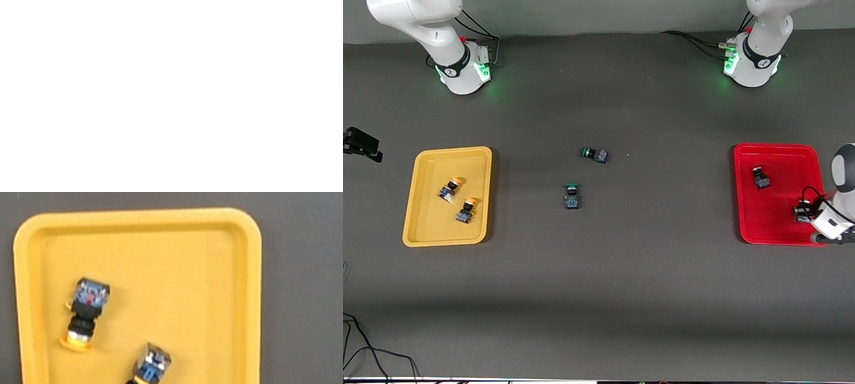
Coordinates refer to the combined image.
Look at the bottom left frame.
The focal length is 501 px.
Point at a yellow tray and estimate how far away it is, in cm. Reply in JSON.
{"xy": [139, 223], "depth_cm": 53.5}
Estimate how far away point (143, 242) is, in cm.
55.9
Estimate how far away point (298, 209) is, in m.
0.547
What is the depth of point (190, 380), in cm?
58.5
